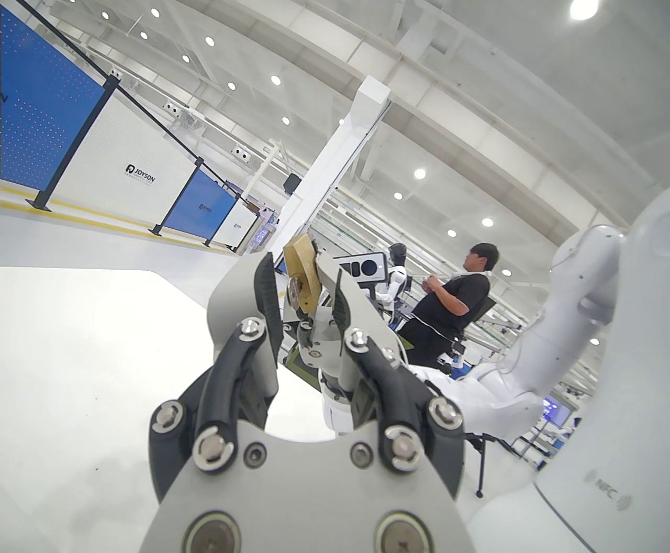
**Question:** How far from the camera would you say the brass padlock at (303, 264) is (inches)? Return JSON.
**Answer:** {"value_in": 5.9}

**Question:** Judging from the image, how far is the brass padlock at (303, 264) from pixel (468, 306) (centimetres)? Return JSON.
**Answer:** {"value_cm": 176.1}

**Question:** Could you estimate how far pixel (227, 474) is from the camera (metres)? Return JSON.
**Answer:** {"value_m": 0.062}

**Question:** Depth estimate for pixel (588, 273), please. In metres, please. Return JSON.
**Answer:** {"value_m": 0.382}

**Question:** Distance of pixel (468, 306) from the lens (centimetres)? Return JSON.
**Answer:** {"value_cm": 159.6}

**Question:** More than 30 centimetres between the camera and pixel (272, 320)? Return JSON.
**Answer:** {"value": false}

